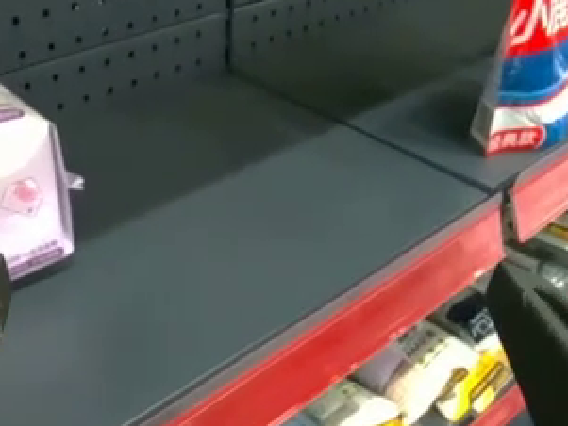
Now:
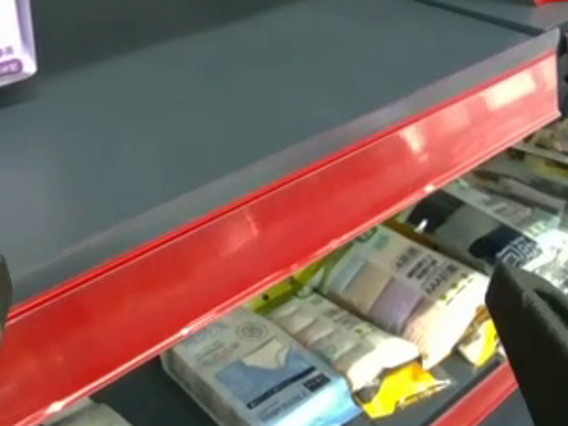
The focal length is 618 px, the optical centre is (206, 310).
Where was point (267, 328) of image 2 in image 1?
hidden
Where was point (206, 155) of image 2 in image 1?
[211, 338]
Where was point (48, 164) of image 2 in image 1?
[88, 345]
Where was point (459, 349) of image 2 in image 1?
[436, 406]
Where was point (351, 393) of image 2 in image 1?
out of view
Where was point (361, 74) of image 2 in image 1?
[336, 244]
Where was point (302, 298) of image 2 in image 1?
hidden
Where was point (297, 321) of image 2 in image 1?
hidden
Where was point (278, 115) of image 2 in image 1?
[268, 293]
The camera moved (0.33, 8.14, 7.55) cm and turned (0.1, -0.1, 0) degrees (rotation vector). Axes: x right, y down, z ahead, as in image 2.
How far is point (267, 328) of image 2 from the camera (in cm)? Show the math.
Match in image 1: hidden, so can't triangulate
Depth by eye ≈ 72.3 cm
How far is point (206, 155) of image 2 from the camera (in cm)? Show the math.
Match in image 1: (211, 338)
Lens distortion: small
With the camera's turn undone = (211, 338) rotated by (-0.1, 0.1, 0) degrees = (212, 339)
Disparity in y = 339 - 155 = 184 px
Pixels from centre = 339 - 310 = 29 px
Depth = (focal length · move down - pixels from centre · move ahead) / disparity = (618 · 8.14 - 29 · 7.55) / 184 = (5030.52 - 218.95) / 184 = 4811.57 / 184 = 26.1 cm
